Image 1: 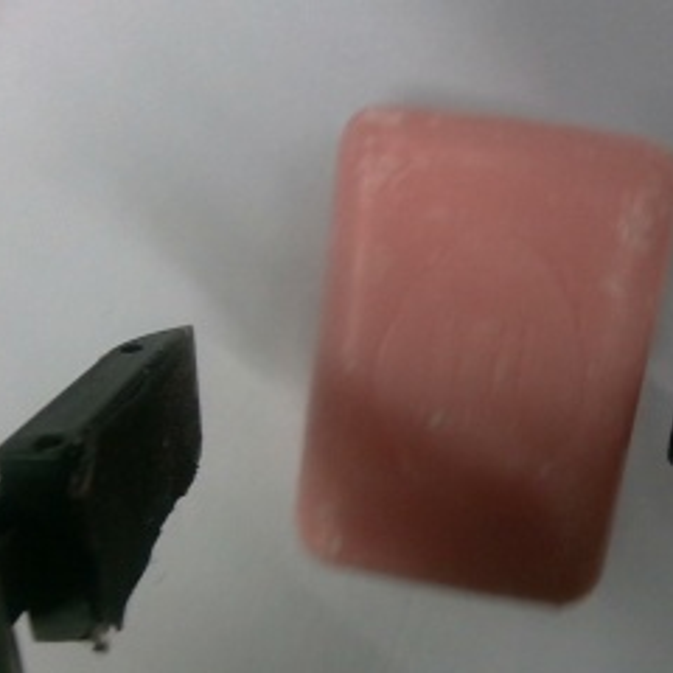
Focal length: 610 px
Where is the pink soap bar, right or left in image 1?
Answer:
right
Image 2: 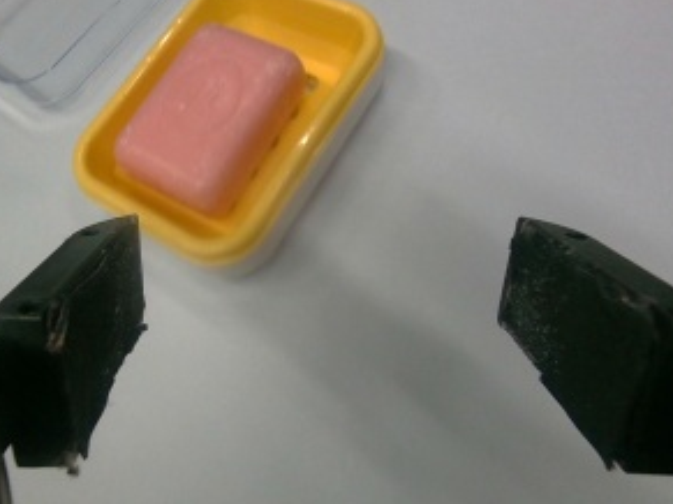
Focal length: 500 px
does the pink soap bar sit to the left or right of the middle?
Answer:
left
